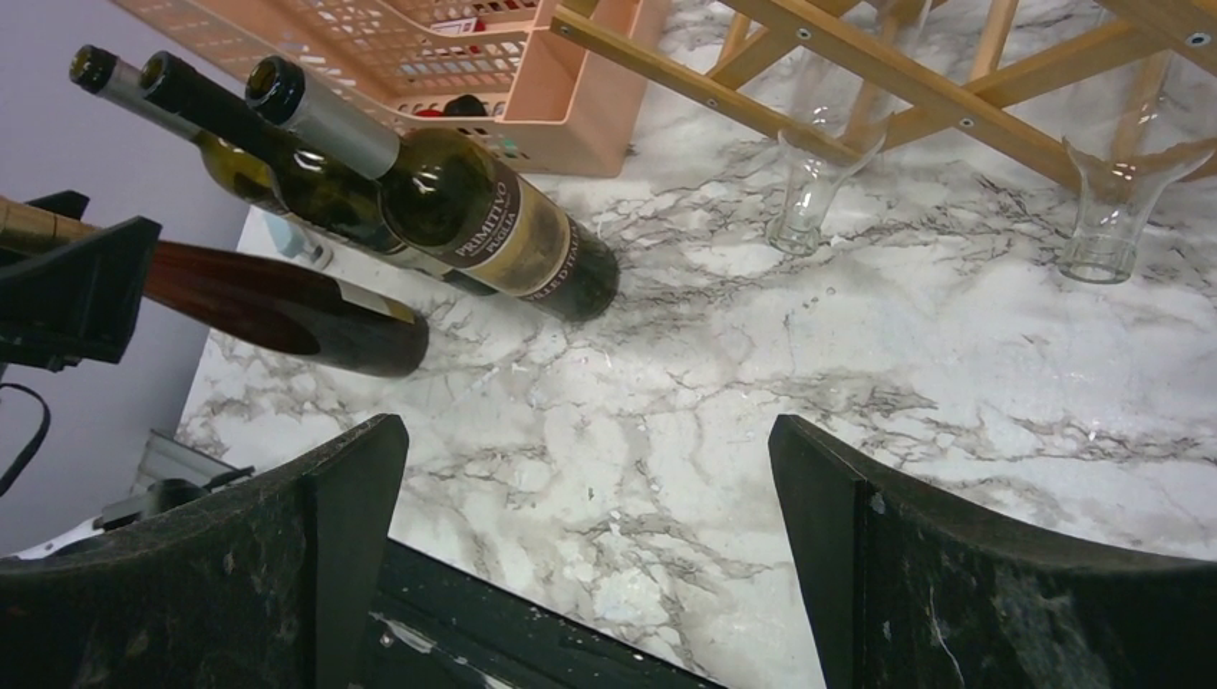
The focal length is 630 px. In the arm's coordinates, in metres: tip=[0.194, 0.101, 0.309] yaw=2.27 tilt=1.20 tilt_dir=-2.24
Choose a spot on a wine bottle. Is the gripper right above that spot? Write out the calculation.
Wine bottle: at (462, 207)
Spot straight below the gripper: (818, 490)
Gap right in the picture ≈ -0.147 m
Gap up in the picture ≈ 0.151 m
Picture right, in the arm's axes = (cos(yaw), sin(yaw)) = (cos(2.27), sin(2.27)) = (-0.644, 0.765)
Picture up, in the arm's axes = (-sin(yaw), cos(yaw)) = (-0.765, -0.644)
Move = gap right * picture right + gap up * picture up = -0.147 * (-0.644, 0.765) + 0.151 * (-0.765, -0.644) = (-0.021, -0.210) m
New position = tip + move = (0.194, 0.101) + (-0.021, -0.210) = (0.173, -0.109) m
Length of the move = sqrt((-0.021)^2 + (-0.210)^2) = 0.211 m
Lined up (within 0.02 m)? 0.211 >= 0.02, so no
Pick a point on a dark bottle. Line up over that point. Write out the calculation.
Dark bottle: at (323, 193)
Spot straight below the gripper: (818, 490)
Gap right in the picture ≈ -0.258 m
Gap up in the picture ≈ 0.186 m
Picture right, in the arm's axes = (cos(yaw), sin(yaw)) = (cos(2.27), sin(2.27)) = (-0.644, 0.765)
Picture up, in the arm's axes = (-sin(yaw), cos(yaw)) = (-0.765, -0.644)
Move = gap right * picture right + gap up * picture up = -0.258 * (-0.644, 0.765) + 0.186 * (-0.765, -0.644) = (0.024, -0.317) m
New position = tip + move = (0.194, 0.101) + (0.024, -0.317) = (0.218, -0.216) m
Length of the move = sqrt(0.024^2 + (-0.317)^2) = 0.318 m
Lined up already (within 0.02 m)? 0.318 >= 0.02, so no
